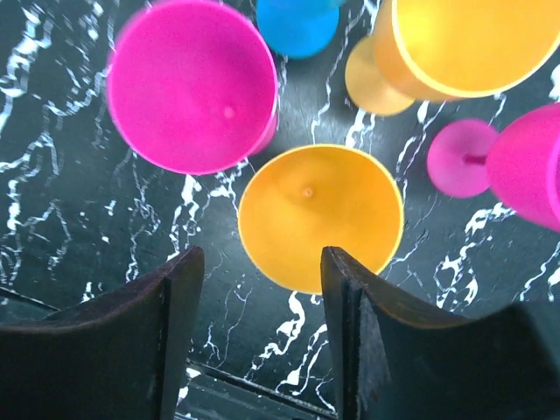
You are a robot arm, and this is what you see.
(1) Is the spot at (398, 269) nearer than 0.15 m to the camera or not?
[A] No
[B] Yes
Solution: [A] No
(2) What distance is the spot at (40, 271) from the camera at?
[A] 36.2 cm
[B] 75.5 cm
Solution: [A] 36.2 cm
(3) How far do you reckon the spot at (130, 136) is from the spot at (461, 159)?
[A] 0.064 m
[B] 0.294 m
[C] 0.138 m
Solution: [B] 0.294 m
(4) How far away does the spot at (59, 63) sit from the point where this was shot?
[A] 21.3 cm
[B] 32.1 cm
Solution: [B] 32.1 cm
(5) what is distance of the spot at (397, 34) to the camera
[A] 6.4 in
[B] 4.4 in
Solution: [A] 6.4 in
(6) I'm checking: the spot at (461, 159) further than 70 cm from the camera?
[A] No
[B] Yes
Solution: [A] No
